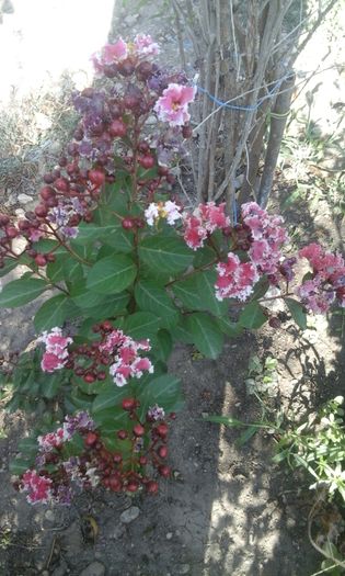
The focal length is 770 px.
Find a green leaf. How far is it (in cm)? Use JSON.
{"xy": [165, 253], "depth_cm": 91.4}
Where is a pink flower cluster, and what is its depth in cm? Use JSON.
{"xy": [264, 237], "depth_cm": 93.5}
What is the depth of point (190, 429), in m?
1.348
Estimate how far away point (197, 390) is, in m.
1.386
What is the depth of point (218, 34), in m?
1.100
